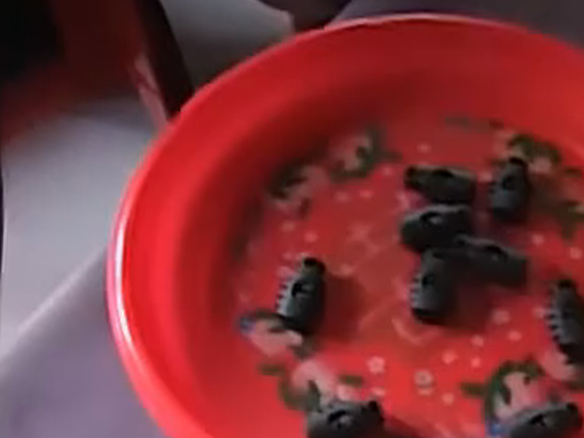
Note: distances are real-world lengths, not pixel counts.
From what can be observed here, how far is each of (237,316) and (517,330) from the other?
0.108 metres

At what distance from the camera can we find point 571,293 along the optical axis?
45.0 cm

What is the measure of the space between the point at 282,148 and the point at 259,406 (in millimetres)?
119

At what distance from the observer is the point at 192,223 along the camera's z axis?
0.486 m

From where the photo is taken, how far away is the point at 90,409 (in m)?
0.451

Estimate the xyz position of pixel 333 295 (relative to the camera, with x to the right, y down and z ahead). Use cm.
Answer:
(1.6, 3.0, 46.9)

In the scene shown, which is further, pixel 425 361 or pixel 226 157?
pixel 226 157

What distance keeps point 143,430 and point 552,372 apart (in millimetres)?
153

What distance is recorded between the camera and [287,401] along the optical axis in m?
0.450

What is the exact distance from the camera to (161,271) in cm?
47.1

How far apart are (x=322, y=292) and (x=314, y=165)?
67mm

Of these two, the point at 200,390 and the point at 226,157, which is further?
the point at 226,157

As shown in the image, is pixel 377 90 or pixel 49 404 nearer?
pixel 49 404

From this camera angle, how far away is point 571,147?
500 mm

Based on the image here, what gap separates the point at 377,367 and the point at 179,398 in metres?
0.075

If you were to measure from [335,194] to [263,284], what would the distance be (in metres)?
0.052

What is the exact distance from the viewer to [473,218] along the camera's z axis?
48.6 cm

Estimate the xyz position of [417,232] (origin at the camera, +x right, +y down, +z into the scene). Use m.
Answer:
(0.050, 0.005, 0.476)

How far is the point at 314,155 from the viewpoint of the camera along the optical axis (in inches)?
20.28

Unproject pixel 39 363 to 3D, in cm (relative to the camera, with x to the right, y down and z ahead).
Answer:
(-9.5, 5.4, 46.2)

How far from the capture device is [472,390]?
0.443 m
